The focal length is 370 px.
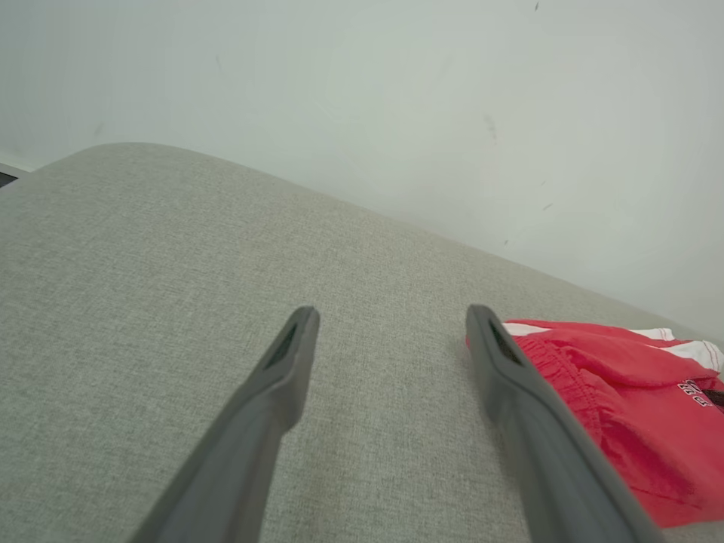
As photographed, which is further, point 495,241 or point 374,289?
point 495,241

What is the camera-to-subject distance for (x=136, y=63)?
1.836 ft

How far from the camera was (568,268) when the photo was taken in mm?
641

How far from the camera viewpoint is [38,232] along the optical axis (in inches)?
9.35

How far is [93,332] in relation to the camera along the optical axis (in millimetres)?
196

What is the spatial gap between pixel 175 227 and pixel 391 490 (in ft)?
0.739

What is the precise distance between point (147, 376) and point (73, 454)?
0.042 m

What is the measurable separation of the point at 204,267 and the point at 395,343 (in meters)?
0.137

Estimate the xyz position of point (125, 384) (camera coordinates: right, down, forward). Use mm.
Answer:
(-113, 54, 181)

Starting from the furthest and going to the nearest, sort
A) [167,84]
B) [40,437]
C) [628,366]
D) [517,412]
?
[167,84] → [628,366] → [40,437] → [517,412]

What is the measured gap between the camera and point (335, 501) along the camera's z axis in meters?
0.167

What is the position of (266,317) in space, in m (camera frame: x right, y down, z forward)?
(-0.059, 0.028, 0.232)

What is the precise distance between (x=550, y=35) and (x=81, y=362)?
1.882 ft

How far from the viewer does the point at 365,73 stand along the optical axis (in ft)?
1.682

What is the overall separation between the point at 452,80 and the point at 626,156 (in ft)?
0.921

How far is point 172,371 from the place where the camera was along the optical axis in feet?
0.632

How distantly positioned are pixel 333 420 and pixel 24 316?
166 millimetres

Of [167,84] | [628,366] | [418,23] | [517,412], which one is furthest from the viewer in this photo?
[167,84]

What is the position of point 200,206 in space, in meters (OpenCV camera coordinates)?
(-0.130, -0.053, 0.304)

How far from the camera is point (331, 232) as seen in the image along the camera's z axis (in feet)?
1.052

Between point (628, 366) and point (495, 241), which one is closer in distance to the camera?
point (628, 366)

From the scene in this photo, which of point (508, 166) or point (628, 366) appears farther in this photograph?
point (508, 166)

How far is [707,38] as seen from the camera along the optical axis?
409 millimetres
